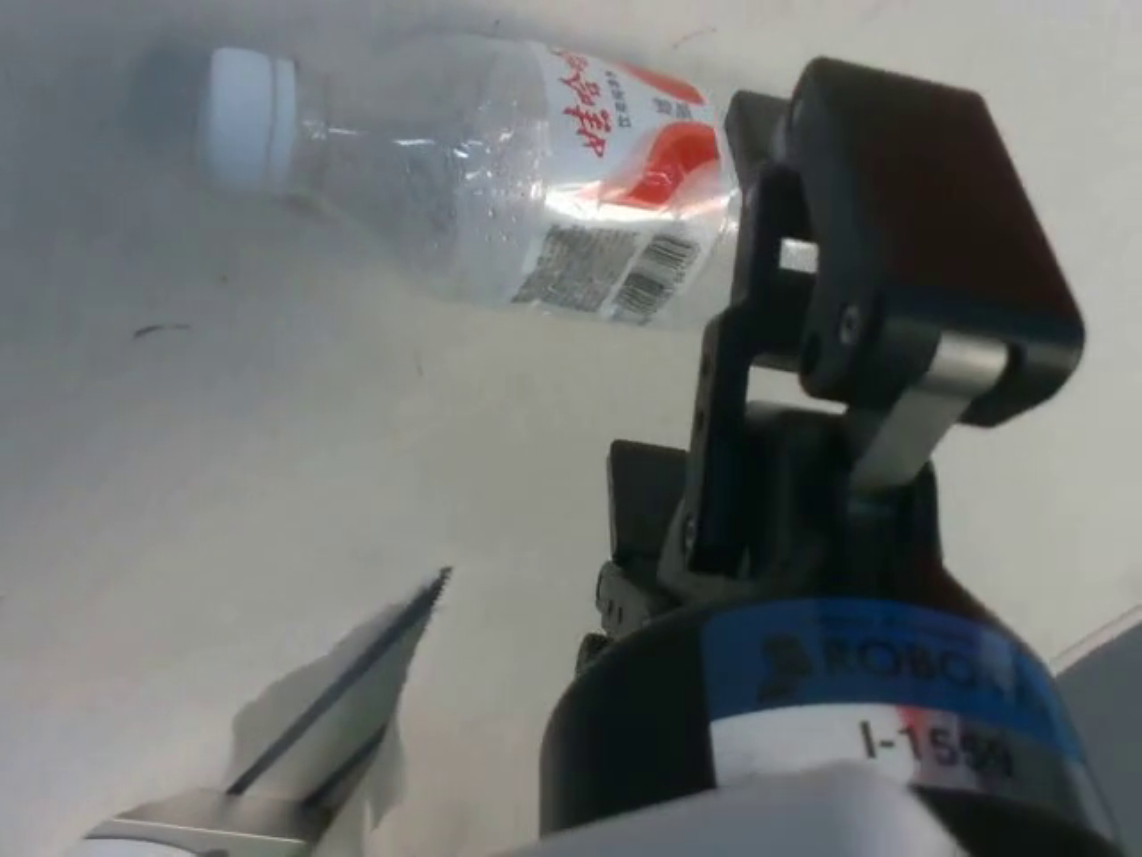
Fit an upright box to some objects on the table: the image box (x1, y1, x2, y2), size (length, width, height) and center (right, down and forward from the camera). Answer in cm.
1. clear plastic bottle: [200, 36, 739, 327]; [12.6, 5.6, 6.3]; [-2.5, -6.7, 27.5] cm

